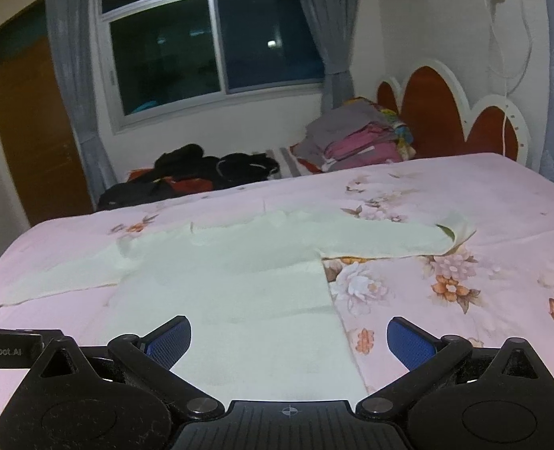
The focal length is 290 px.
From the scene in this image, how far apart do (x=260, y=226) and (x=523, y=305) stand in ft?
1.728

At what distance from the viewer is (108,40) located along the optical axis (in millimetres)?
1700

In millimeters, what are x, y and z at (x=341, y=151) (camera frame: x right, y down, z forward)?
(359, -414, 1610)

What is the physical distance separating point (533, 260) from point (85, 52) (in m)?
2.654

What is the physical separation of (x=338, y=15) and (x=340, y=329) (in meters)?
2.208

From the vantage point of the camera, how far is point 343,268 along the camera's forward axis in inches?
19.20

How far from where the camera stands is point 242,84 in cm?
207.8

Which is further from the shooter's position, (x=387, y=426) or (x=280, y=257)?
(x=280, y=257)

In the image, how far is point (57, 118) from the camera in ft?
5.956

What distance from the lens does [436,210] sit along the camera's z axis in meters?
0.610

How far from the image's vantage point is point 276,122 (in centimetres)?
218.5

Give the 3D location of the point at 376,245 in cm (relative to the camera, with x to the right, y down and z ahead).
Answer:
(18.6, 3.6, 53.4)

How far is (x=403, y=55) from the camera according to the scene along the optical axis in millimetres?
1679

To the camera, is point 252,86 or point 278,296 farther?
point 252,86

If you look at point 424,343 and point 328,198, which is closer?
point 424,343

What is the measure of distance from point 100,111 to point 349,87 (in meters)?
1.920

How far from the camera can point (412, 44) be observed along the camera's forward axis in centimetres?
152.7
